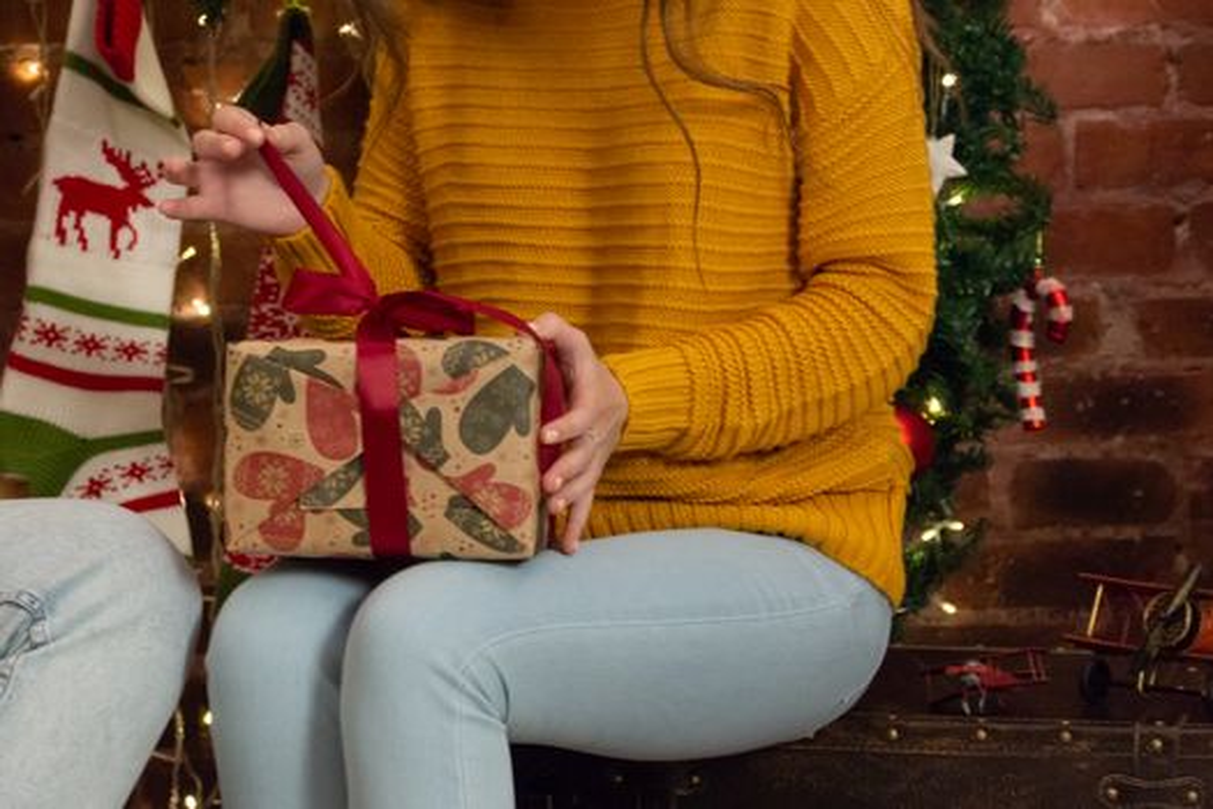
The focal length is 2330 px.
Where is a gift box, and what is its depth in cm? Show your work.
Position in the image: (387, 424)
Edge pixels: (229, 377), (544, 470)
Apparent size = √((544 - 229)² + (470 - 377)²) = 328 px
Actual size ≈ 22.4 cm
Distance from the camera = focal length · actual size / apparent size = 2330 · 22.4 / 328 = 159.1 cm
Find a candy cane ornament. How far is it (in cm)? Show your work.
Position in the image: (1029, 340)
Edge pixels: (1024, 428), (1040, 266)
Apparent size = √((1040 - 1024)² + (428 - 266)²) = 163 px
Actual size ≈ 15.4 cm
Distance from the camera = focal length · actual size / apparent size = 2330 · 15.4 / 163 = 220.1 cm
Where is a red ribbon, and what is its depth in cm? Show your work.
Position in the image: (382, 359)
Edge pixels: (266, 142), (410, 553)
Apparent size = √((410 - 266)² + (553 - 142)²) = 435 px
Actual size ≈ 30.0 cm
Distance from the camera = focal length · actual size / apparent size = 2330 · 30.0 / 435 = 160.7 cm
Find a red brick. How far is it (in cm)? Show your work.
Position in the image: (1094, 493)
Edge pixels: (1010, 493), (1177, 491)
Apparent size = √((1177 - 1010)² + (493 - 491)²) = 167 px
Actual size ≈ 17.6 cm
Distance from the camera = focal length · actual size / apparent size = 2330 · 17.6 / 167 = 245.6 cm
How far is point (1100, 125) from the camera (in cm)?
238.7
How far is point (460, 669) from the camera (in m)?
1.568
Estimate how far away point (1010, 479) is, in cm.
247.2
